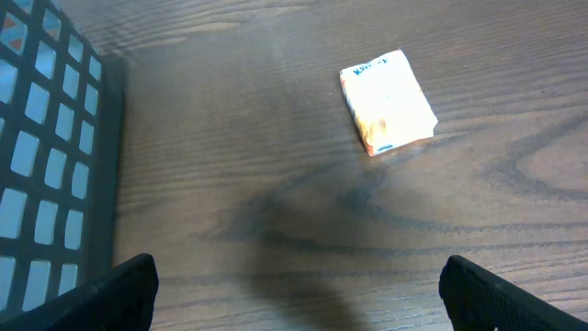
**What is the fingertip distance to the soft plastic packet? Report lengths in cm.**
16.5 centimeters.

